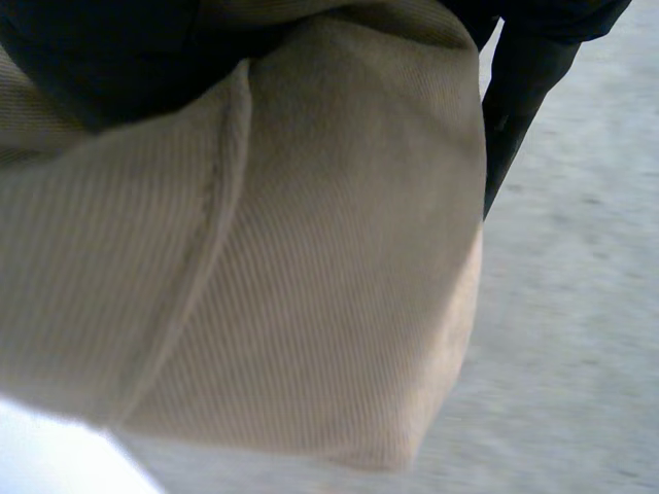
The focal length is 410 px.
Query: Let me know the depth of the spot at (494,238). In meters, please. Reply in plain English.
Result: The picture puts the spot at (494,238) at a depth of 0.552 m.
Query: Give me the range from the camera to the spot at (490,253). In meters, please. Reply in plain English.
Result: In camera coordinates, the spot at (490,253) has a depth of 0.548 m.
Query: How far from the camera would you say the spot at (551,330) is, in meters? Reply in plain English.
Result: The camera sees the spot at (551,330) at a depth of 0.524 m.
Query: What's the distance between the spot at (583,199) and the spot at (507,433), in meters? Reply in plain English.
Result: A string stretched from the spot at (583,199) to the spot at (507,433) would measure 0.334 m.
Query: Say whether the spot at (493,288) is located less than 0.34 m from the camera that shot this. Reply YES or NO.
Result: NO
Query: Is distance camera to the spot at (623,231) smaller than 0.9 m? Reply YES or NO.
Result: YES
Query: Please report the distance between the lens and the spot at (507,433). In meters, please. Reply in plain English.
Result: The depth at the spot at (507,433) is 0.498 m.
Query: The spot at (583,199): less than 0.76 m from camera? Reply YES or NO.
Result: YES
